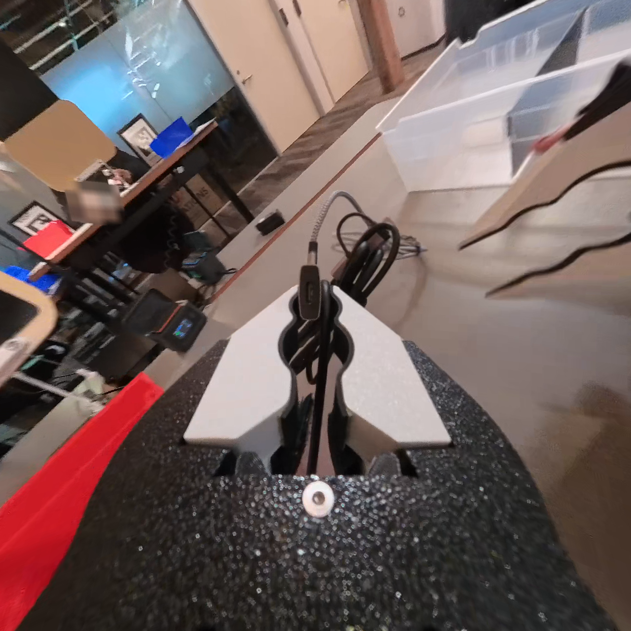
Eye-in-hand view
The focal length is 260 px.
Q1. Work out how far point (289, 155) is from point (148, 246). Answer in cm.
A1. Approximately 270 cm

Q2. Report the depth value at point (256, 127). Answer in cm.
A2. Approximately 362 cm

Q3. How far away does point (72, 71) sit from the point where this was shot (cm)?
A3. Approximately 253 cm

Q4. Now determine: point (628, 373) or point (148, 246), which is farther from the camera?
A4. Point (148, 246)

